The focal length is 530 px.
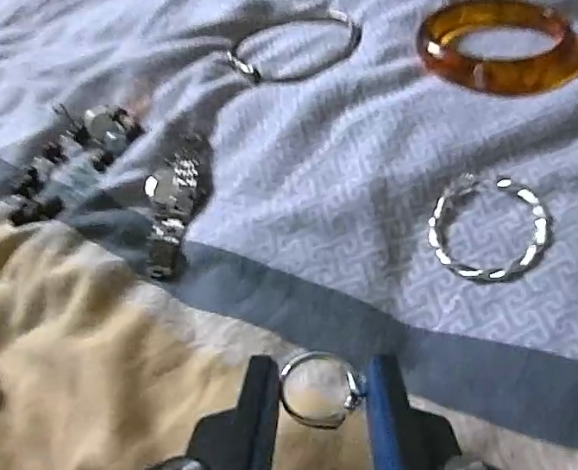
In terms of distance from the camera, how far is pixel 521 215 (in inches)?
6.32

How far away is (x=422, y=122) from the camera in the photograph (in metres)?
0.20

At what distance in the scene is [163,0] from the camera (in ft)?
1.10

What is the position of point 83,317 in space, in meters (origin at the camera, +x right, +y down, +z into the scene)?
(-0.072, 0.029, 0.173)

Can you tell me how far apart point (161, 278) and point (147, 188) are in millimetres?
47

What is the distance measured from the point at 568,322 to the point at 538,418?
0.03 metres

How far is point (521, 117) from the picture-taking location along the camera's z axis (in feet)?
0.60

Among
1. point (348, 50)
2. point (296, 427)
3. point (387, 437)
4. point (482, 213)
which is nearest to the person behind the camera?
point (387, 437)

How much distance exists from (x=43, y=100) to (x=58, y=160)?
70 millimetres

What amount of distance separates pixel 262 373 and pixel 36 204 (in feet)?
0.55

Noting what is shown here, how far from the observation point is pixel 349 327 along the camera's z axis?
0.16 m

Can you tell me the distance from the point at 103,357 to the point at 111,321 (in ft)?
0.05

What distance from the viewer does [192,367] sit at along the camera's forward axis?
0.513ft

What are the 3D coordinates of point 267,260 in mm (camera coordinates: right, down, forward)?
(-7, 9, 179)

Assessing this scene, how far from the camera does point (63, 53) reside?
1.076 feet

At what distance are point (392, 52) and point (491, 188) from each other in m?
0.10

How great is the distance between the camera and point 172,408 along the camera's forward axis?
14.7 cm

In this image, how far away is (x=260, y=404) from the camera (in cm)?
10.0

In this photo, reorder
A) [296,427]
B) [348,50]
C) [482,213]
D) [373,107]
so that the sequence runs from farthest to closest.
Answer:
[348,50] → [373,107] → [482,213] → [296,427]

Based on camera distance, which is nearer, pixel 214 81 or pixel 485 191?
pixel 485 191

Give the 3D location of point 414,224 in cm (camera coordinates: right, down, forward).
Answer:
(4.1, -0.3, 17.2)

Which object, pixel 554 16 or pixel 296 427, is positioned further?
pixel 554 16

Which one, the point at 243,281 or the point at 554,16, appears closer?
the point at 243,281
